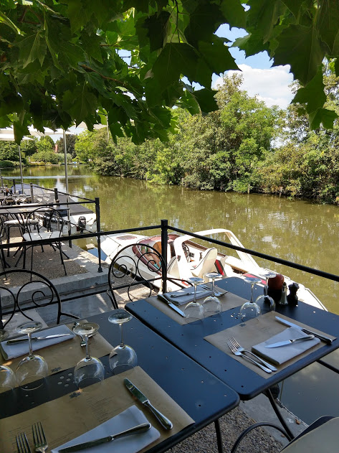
What's the camera depth reading for the folded napkin at x=287, y=349?
(A) 1.036 meters (B) 0.625 meters (C) 0.377 meters (D) 0.227 meters
A
The knife at x=36, y=338 — depth?
(A) 1.786 meters (B) 1.068 meters
B
Which is the far one, point x=82, y=101 or point x=299, y=98?
(A) point x=82, y=101 (B) point x=299, y=98
A
What distance is point x=100, y=387 from the camera at?
(A) 1.887 meters (B) 8.797 meters (C) 0.874 meters (D) 4.074 meters
C
